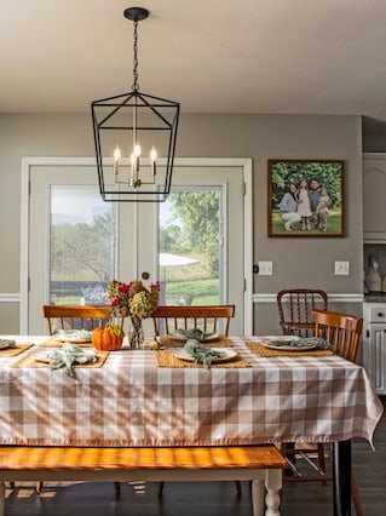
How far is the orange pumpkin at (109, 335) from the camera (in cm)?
246.9
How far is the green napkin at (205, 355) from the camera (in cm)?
223.2
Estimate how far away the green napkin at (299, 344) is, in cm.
252.0
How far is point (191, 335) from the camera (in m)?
2.76
